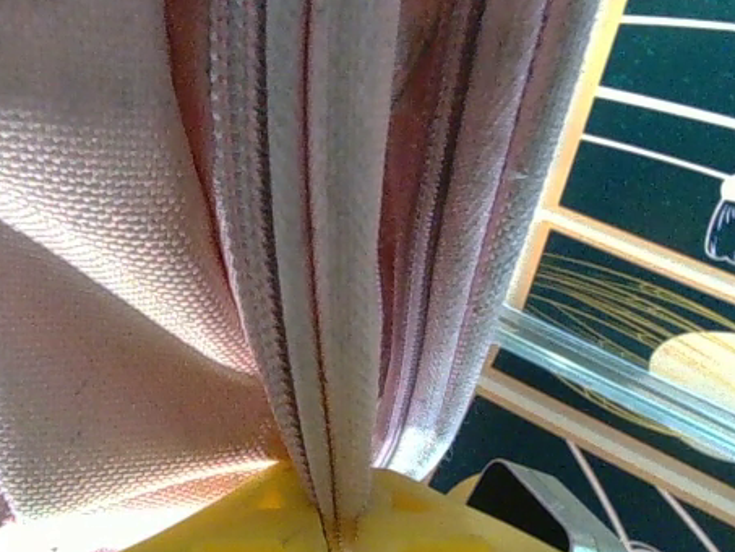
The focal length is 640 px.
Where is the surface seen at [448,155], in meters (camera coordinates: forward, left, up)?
(0.074, -0.009, 0.014)

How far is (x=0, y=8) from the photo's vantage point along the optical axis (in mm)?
63

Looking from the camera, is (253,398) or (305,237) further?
(253,398)

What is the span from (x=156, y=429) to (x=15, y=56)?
51mm

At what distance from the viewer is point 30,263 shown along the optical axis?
7.9cm

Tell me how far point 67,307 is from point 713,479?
36.14 inches

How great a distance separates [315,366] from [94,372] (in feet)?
0.113

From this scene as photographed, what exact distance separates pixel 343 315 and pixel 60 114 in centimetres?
3.8

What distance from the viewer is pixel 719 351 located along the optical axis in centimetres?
73.9

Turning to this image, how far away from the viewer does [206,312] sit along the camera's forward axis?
0.269ft

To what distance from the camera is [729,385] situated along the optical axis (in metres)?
0.787

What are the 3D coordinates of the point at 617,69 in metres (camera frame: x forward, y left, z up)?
(0.508, -0.192, 0.160)

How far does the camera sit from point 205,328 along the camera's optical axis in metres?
0.084

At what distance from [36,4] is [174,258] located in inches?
1.24

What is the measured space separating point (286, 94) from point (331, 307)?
0.87 inches

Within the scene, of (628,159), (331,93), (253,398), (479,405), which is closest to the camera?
(331,93)

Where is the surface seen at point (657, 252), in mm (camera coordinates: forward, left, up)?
(658, -287, 23)

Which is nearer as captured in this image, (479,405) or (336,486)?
(336,486)

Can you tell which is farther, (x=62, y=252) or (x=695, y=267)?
(x=695, y=267)

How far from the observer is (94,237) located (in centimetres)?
7.6

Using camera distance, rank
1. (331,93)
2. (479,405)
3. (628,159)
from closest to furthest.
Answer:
(331,93) < (628,159) < (479,405)

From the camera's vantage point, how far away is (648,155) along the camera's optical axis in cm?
56.2

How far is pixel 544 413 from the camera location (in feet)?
2.871
